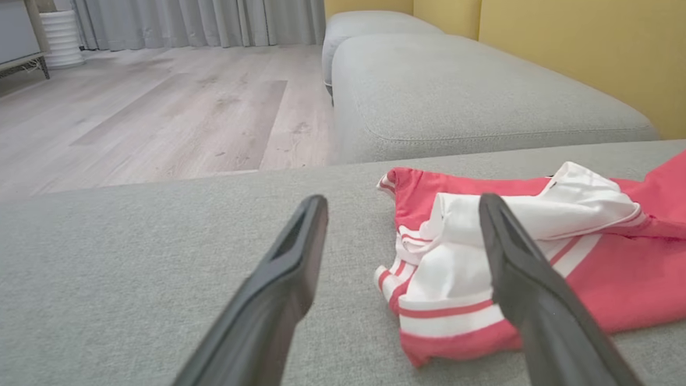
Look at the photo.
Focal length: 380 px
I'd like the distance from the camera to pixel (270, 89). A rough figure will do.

7 feet from the camera.

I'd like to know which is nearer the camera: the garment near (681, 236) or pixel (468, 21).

The nearer one is the garment near (681, 236).

